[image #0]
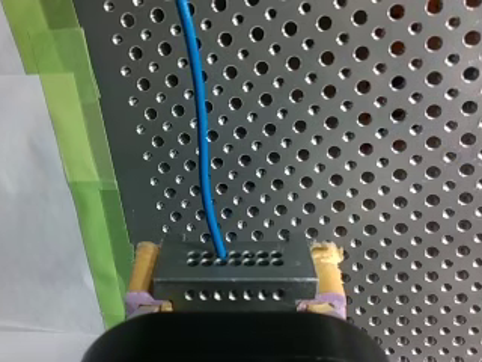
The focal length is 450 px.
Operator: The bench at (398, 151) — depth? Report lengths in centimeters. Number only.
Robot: 29.6
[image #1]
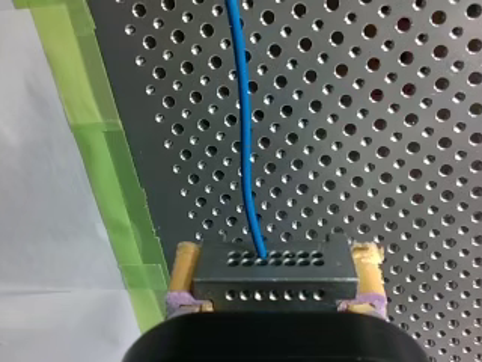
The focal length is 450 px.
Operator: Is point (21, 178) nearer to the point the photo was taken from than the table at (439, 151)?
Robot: nope
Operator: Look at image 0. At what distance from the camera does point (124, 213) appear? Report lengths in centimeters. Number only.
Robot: 34.9
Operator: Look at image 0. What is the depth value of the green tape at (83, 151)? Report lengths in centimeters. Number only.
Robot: 33.3
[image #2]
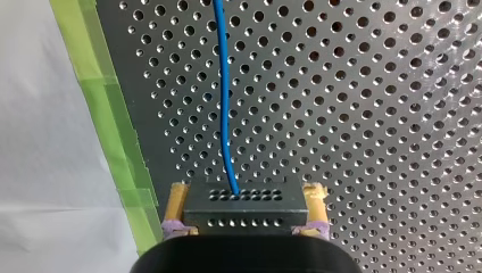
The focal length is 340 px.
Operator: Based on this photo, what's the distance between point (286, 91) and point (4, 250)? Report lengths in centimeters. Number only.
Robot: 46.9
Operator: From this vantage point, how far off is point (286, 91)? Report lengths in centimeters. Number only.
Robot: 30.8
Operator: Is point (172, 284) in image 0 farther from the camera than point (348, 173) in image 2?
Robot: nope
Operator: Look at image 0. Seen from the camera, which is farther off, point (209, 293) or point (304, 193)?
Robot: point (304, 193)
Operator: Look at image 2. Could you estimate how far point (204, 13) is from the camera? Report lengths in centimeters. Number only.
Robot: 28.4
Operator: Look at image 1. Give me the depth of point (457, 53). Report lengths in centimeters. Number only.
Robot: 27.3
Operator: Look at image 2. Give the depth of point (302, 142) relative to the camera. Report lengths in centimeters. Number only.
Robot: 33.3
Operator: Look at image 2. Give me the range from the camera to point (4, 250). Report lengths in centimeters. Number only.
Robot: 49.2
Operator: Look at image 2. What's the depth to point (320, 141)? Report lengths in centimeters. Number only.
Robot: 33.0
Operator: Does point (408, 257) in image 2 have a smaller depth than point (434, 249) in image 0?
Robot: nope
